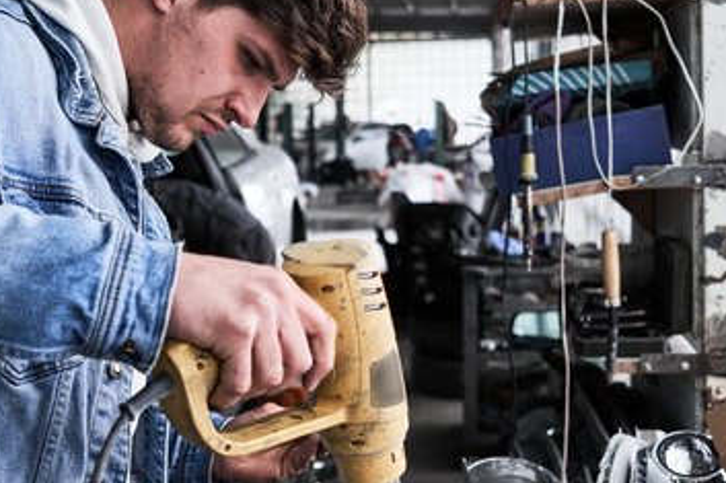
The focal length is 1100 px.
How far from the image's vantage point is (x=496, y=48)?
1680 centimetres

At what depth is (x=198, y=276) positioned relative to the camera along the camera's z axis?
0.98 meters

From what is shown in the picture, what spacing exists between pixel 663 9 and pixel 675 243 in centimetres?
61

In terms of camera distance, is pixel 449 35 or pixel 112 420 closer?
pixel 112 420

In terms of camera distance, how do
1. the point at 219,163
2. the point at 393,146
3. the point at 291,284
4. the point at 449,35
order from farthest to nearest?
the point at 449,35 → the point at 393,146 → the point at 219,163 → the point at 291,284

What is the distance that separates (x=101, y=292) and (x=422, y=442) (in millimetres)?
4228

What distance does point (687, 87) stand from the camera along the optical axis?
267 cm

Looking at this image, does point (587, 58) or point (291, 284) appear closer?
point (291, 284)

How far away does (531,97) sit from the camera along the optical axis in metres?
2.87

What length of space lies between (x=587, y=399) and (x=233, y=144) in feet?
10.8

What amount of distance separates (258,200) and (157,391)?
489 centimetres

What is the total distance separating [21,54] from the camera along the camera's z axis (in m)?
1.15

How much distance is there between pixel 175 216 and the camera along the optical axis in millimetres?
4201

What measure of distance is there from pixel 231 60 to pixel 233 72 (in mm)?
20

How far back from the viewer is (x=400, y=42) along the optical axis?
22.4 m

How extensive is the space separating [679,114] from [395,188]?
6899mm

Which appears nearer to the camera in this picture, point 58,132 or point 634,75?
point 58,132

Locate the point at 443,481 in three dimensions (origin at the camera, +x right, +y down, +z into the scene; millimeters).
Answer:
(328, 988, 4535)

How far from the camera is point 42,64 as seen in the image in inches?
46.4

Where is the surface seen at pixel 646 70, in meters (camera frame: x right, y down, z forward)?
(0.70, -0.42, 2.76)

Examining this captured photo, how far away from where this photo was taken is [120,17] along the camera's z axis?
1.32m

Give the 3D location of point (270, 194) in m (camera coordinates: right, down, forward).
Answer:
(-0.52, -0.27, 6.17)

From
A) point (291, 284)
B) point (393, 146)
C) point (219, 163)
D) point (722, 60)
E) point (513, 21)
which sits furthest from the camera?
point (393, 146)
